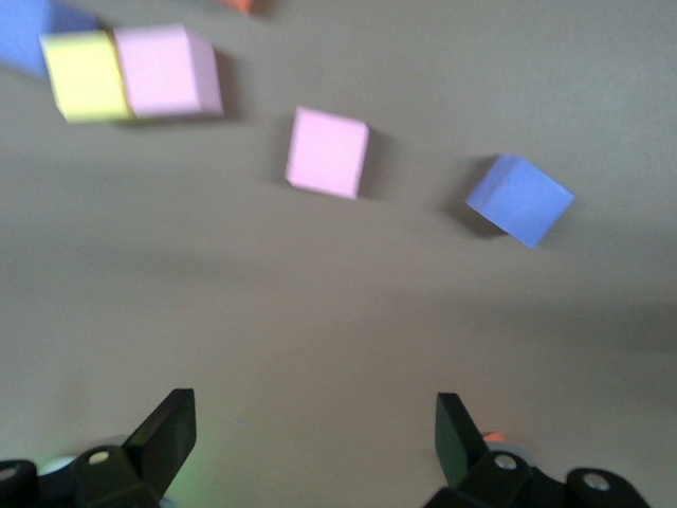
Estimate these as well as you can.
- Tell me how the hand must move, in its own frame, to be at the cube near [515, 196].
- Right by 16.1 cm, up by 9.9 cm, forward by 20.1 cm.
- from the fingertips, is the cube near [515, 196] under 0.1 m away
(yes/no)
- no
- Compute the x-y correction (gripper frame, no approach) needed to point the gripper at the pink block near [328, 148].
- Left by 0.1 cm, up by 13.9 cm.
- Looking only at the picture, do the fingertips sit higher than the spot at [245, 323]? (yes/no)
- No.
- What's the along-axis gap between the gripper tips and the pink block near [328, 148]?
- Approx. 20.0 cm.
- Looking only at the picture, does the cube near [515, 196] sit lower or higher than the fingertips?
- Higher.
